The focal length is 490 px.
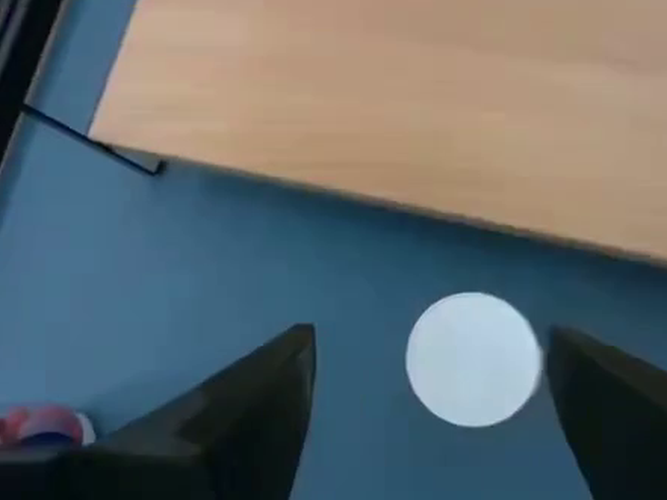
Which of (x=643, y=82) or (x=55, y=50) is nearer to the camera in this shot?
(x=643, y=82)

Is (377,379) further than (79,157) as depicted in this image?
No

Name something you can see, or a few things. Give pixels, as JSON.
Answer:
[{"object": "orange bottle", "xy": [474, 358]}]

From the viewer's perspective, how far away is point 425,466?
0.218 meters

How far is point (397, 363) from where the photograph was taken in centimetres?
23.1

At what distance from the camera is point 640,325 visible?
201 mm

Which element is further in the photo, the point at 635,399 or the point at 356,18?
the point at 356,18

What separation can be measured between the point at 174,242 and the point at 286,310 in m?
0.077

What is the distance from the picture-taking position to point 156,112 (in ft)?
0.797

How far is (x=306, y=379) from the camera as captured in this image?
0.096 m

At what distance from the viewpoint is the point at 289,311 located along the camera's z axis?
9.91 inches

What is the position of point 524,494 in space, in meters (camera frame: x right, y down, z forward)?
(0.083, 0.107, 0.203)

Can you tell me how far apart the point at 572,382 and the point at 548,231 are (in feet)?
0.344

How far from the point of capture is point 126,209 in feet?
0.962

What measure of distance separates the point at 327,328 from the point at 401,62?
12.9cm

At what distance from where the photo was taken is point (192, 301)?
0.269m

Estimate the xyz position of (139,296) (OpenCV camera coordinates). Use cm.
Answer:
(-10.4, 2.6, 27.9)

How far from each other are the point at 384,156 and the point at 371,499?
0.510ft
